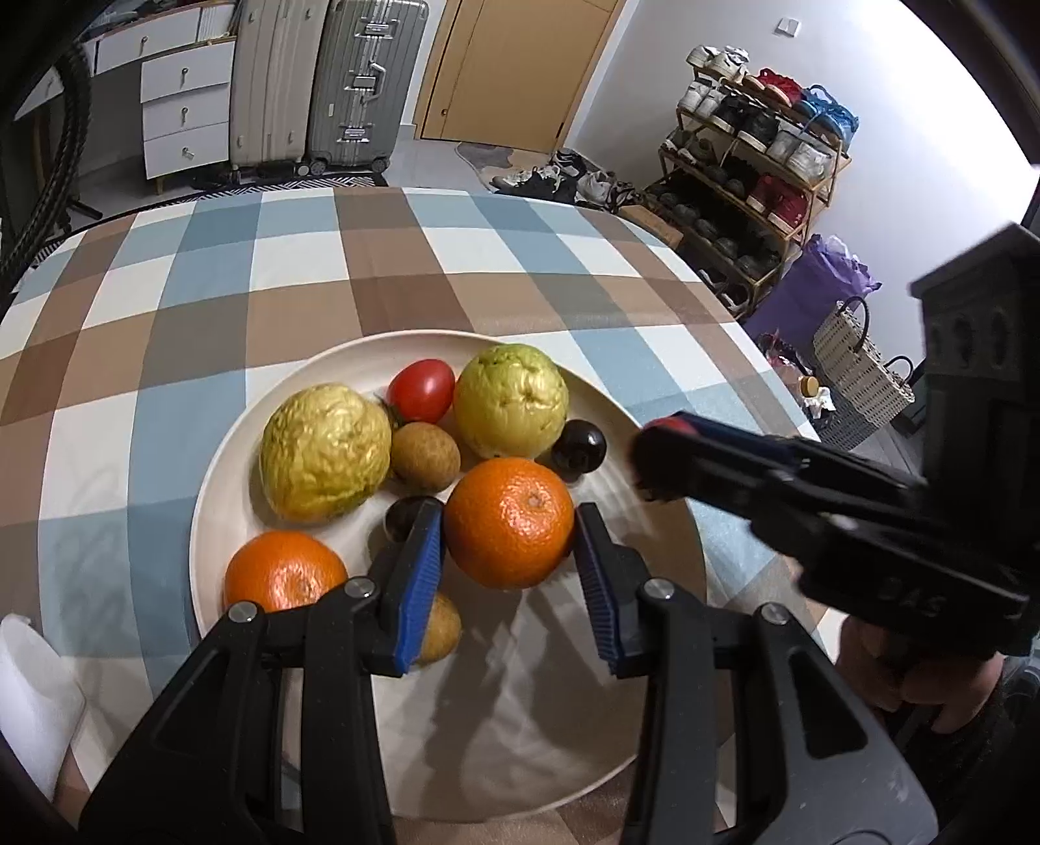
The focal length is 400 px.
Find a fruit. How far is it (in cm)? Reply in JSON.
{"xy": [511, 509], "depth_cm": 11.8}
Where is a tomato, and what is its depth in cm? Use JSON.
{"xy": [420, 391], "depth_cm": 17.9}
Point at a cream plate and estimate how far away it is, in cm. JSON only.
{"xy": [514, 726], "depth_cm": 12.5}
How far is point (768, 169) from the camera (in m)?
1.19
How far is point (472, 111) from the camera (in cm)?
196.7
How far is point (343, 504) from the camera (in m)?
0.13
